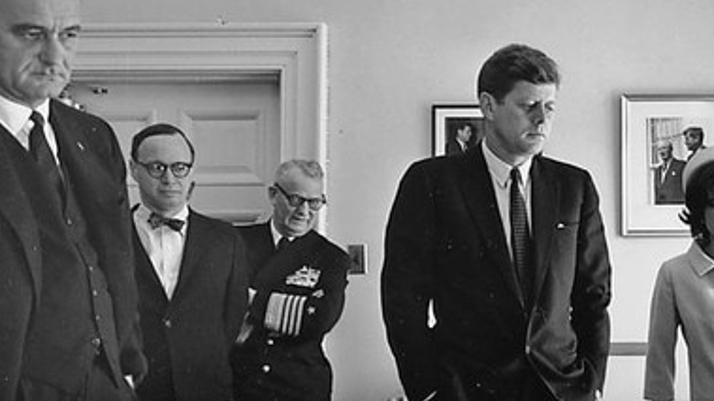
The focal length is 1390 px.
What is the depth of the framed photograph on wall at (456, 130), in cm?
465.6
